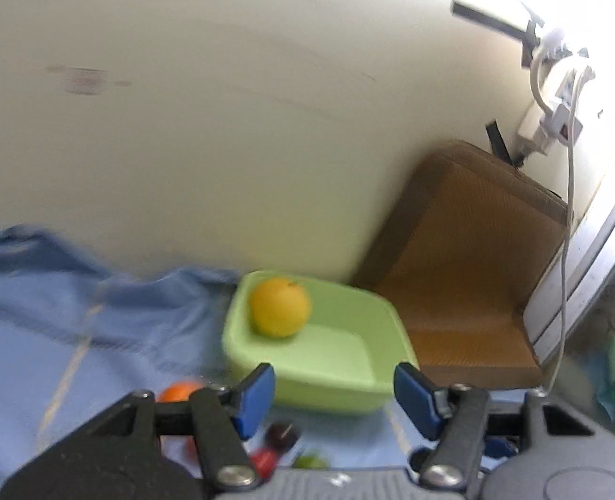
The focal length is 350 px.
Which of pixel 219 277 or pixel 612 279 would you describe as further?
pixel 612 279

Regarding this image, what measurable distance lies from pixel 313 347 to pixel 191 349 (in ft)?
0.451

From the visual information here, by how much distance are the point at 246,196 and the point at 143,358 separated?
0.616ft

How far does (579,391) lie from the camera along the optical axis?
481mm

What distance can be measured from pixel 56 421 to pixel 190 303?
7.53 inches

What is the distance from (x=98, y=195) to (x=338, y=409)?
315mm

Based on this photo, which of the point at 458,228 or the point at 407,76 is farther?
the point at 458,228

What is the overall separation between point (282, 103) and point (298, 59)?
4.5cm

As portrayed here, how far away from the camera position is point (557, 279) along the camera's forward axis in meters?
0.534

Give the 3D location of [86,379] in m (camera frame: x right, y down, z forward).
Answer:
(-0.188, 0.101, 0.236)

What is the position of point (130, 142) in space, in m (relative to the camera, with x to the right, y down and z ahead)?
(-0.171, -0.106, 0.296)

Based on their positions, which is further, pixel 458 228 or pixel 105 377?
pixel 458 228

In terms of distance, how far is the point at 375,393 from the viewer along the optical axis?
27.0 centimetres

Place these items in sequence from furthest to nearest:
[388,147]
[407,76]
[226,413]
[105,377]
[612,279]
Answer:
[612,279]
[388,147]
[407,76]
[105,377]
[226,413]

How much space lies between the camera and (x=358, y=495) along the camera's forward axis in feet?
0.163

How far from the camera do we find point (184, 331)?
1.092ft

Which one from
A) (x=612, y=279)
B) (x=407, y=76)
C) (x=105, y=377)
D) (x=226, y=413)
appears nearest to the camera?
(x=226, y=413)

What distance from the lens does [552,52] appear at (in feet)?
1.002

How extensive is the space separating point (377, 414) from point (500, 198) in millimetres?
304

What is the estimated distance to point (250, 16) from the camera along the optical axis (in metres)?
0.262

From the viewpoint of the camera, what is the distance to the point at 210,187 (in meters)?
0.342

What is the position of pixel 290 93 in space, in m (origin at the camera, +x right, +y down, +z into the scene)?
(-0.018, -0.149, 0.311)

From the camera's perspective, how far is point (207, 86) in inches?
11.39
